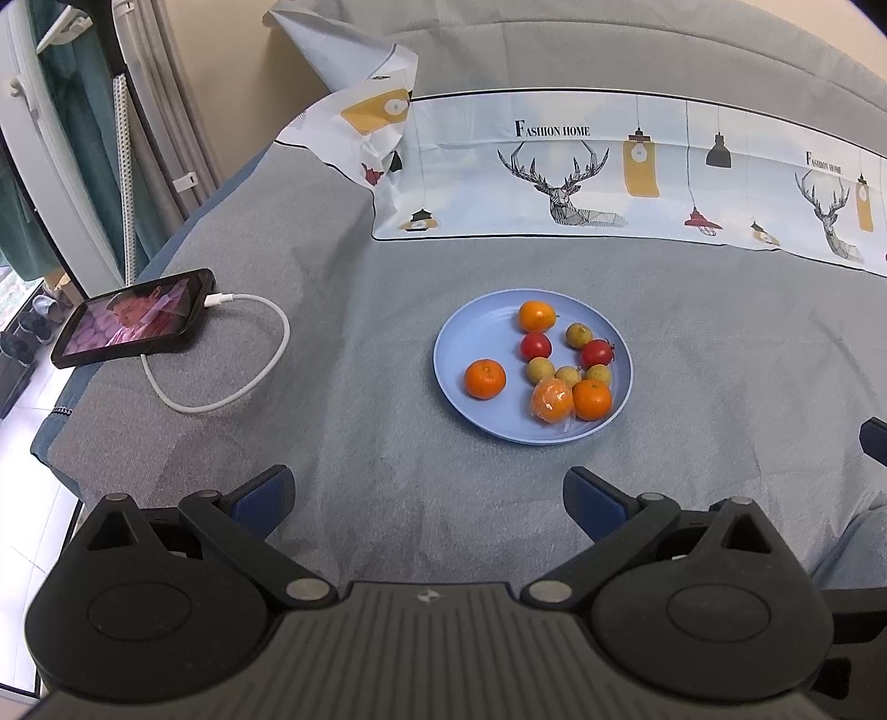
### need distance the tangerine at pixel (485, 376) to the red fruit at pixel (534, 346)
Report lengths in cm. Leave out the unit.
7

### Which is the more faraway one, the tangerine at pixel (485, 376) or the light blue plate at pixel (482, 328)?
light blue plate

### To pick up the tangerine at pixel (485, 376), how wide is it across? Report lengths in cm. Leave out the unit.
4

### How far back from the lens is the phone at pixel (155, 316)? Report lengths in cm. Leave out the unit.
25

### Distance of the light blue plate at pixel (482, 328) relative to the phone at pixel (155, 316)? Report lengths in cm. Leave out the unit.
31

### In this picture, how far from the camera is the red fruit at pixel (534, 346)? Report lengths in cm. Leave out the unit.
40

